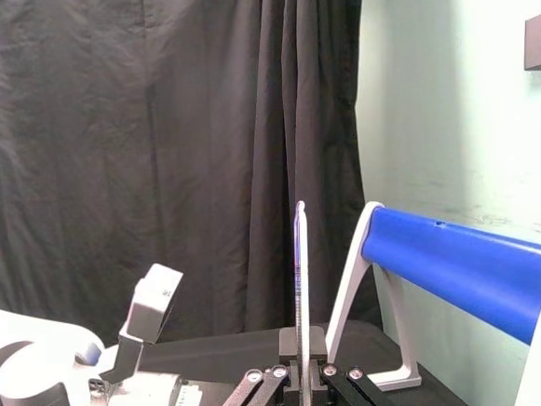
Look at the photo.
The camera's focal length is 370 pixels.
**Question:** Need depth of the point at (x=433, y=81) from the camera. In metres, please. Roughly is fine.
**Answer:** 0.9

**Question:** How far into the scene is the point at (x=135, y=75), counting from the camera, in metres? Roughly is fine.
**Answer:** 1.2

**Question:** I want to know how far the point at (x=84, y=148) is from the camera. In metres, please. Roughly is fine.
**Answer:** 1.3

**Question:** I want to know how far the point at (x=116, y=43) is from the camera. In metres, please. Roughly is fine.
**Answer:** 1.2

